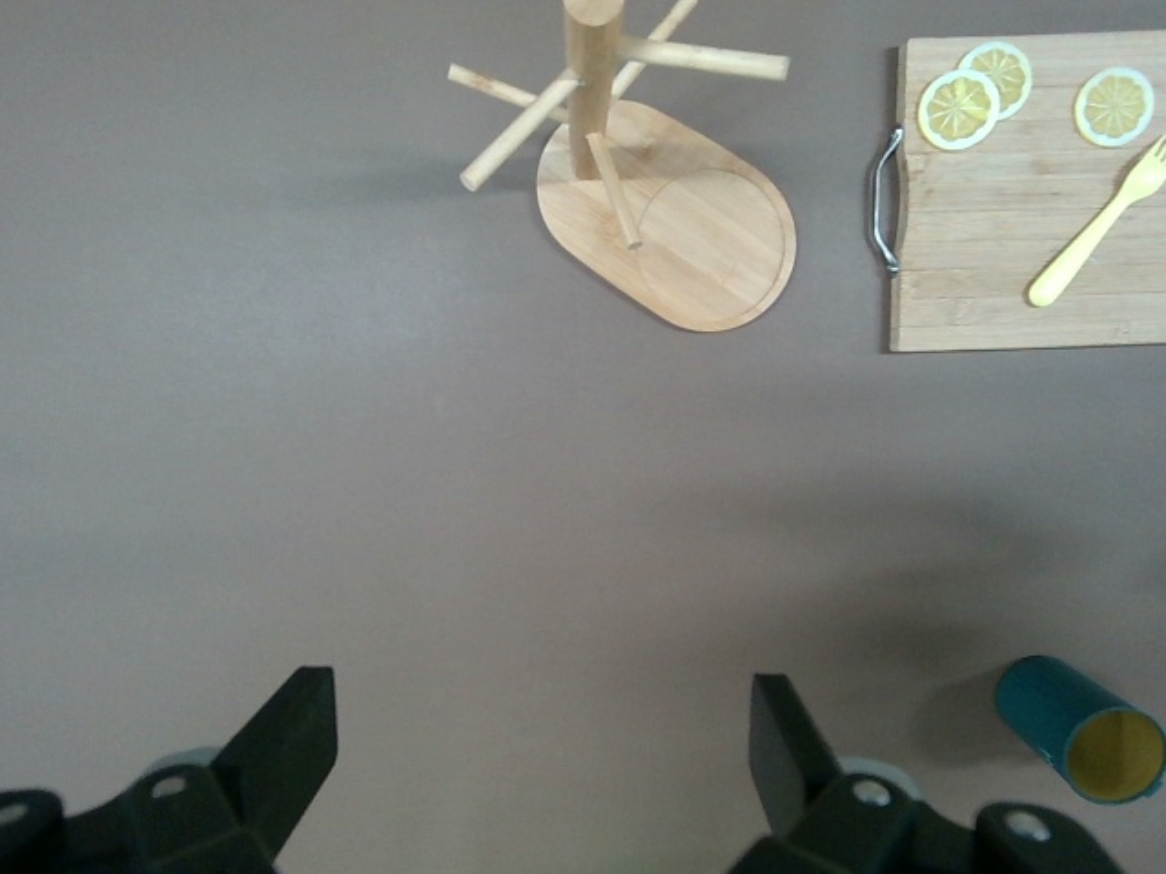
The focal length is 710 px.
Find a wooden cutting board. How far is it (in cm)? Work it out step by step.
Pixel: (990, 210)
Opposite edges: (1027, 37), (1027, 346)
Size in pixels = 346 - 37 = 309 px
Actual size ≈ 23.7 cm
Depth = focal length × actual size / size in pixels = 710 × 23.7 / 309 = 54.5 cm
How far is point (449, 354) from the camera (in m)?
0.584
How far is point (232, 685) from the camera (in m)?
0.624
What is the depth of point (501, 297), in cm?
57.8
